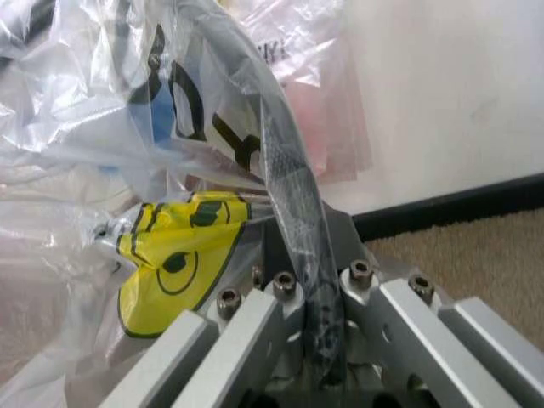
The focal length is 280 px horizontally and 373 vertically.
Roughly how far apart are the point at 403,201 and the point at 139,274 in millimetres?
415

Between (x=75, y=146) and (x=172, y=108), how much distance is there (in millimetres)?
51

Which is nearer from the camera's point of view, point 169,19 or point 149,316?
point 169,19

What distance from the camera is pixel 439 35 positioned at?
0.317 m

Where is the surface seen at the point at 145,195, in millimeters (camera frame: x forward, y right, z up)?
(140, -63, 4)

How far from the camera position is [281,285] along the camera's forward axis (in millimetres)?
85

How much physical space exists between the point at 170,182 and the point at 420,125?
0.358 meters

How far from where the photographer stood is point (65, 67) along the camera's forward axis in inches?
4.62

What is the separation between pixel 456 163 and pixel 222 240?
0.409 m

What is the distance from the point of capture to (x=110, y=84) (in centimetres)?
11.1

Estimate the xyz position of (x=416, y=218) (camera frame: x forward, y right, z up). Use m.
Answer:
(0.447, 0.238, -0.016)

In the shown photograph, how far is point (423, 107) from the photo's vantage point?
0.363m

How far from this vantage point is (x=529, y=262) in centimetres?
37.6

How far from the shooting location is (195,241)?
0.127 meters

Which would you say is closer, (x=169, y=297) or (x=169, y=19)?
(x=169, y=19)

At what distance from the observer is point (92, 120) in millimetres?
115

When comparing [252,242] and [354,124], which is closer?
[252,242]

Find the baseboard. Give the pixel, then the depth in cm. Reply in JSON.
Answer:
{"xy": [460, 205], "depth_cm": 43.0}
